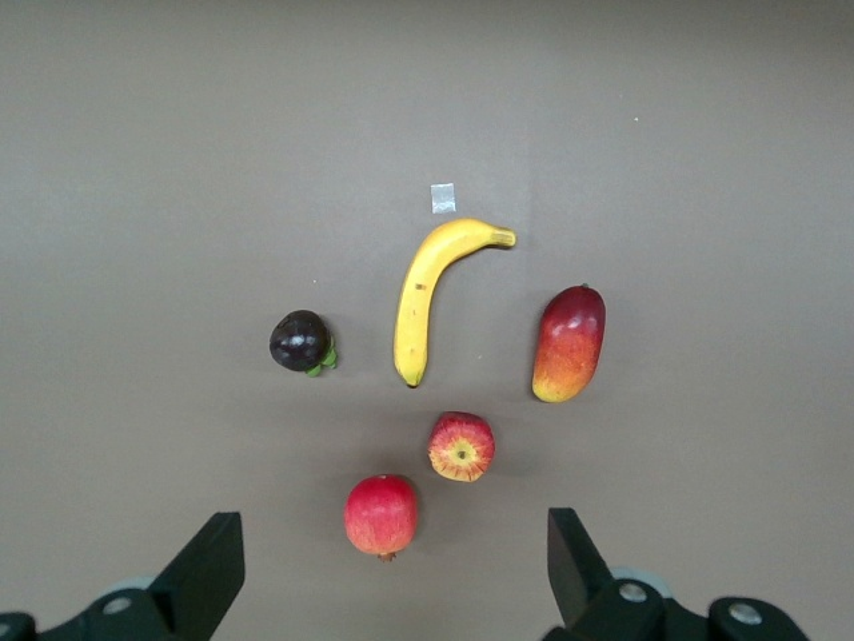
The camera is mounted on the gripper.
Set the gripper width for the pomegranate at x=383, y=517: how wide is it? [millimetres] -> Probably around 74 mm.
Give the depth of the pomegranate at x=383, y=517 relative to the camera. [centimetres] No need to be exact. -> 51 cm.
